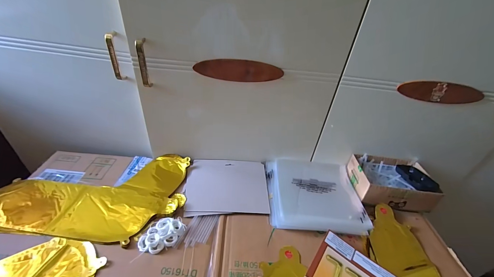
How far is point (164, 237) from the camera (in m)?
0.442
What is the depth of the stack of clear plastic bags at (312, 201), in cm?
58.3
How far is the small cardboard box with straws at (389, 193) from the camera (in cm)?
60.1
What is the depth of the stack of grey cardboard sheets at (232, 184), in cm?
57.7
